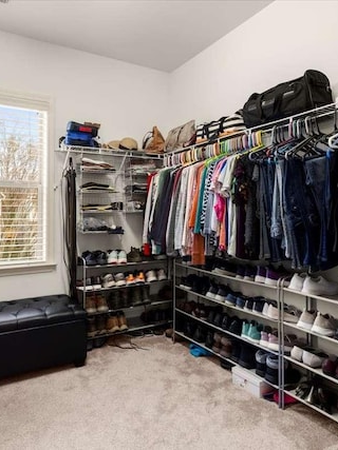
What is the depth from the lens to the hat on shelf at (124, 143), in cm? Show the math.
Edges: (106, 143), (138, 145)
True size parallel to the image plane ≈ 32.8 cm
Size in pixels = √((138 − 106)² + (145 − 143)²) = 32 px
Focal length ≈ 320 px
Depth = focal length × true size ÷ size in pixels = 320 × 32.8 ÷ 32 = 328.0 cm
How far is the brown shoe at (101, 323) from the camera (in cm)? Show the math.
Edges: (101, 314), (101, 335)
True size parallel to the image plane ≈ 19.9 cm
Size in pixels = 335 − 314 = 21 px
Depth = focal length × true size ÷ size in pixels = 320 × 19.9 ÷ 21 = 303.2 cm
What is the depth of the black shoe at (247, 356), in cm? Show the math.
Edges: (247, 343), (247, 368)
True size parallel to the image plane ≈ 18.7 cm
Size in pixels = 368 − 343 = 25 px
Depth = focal length × true size ÷ size in pixels = 320 × 18.7 ÷ 25 = 239.4 cm
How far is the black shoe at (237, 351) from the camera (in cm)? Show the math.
Edges: (238, 340), (238, 363)
True size parallel to the image plane ≈ 17.9 cm
Size in pixels = 363 − 340 = 23 px
Depth = focal length × true size ÷ size in pixels = 320 × 17.9 ÷ 23 = 249.0 cm
